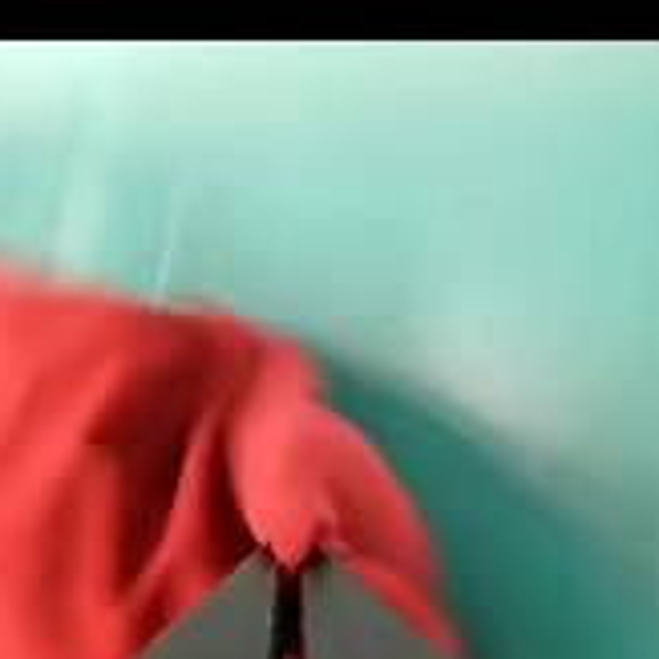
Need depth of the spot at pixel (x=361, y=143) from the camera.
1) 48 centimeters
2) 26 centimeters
1
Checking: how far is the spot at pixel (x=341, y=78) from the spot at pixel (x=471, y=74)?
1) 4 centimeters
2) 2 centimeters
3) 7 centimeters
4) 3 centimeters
3
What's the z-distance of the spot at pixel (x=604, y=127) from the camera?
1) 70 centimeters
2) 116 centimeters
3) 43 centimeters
3
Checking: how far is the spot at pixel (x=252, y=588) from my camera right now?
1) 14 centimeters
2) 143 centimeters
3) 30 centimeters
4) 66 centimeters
1
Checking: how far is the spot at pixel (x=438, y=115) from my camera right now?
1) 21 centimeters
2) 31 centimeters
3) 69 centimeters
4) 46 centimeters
4
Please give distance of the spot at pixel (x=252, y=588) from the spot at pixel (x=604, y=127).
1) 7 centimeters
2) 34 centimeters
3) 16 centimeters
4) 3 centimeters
2
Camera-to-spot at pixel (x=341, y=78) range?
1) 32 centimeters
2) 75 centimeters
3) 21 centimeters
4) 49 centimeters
4
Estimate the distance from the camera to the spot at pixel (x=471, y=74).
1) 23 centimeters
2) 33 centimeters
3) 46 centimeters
3
